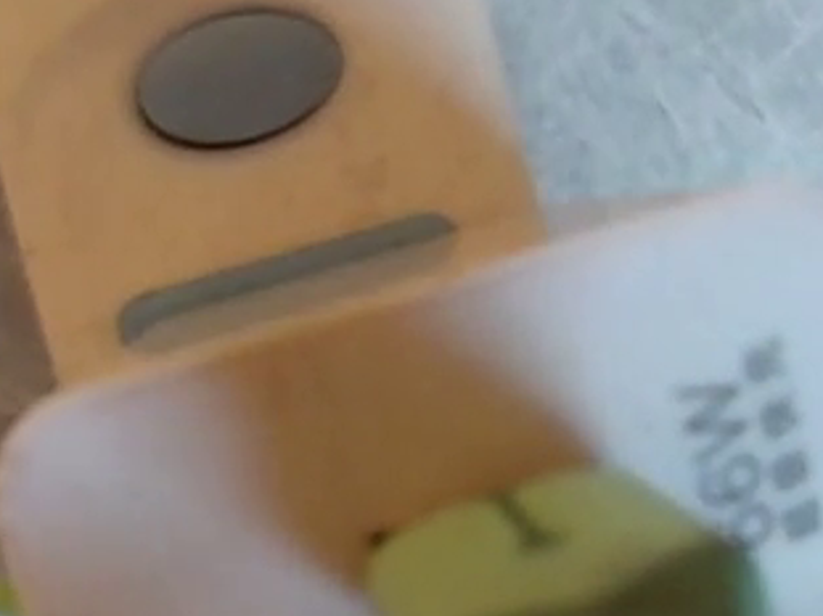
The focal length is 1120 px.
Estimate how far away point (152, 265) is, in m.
0.10
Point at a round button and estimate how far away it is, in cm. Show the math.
Location: (236, 80)
Opposite edges: (136, 77), (340, 77)
Size in the image = 340 - 136 = 204 px
Actual size: about 1.9 cm
Depth = focal length * actual size / size in the image = 1120 * 1.9 / 204 = 10.4 cm
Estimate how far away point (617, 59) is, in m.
0.14
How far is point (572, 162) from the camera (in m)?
0.14
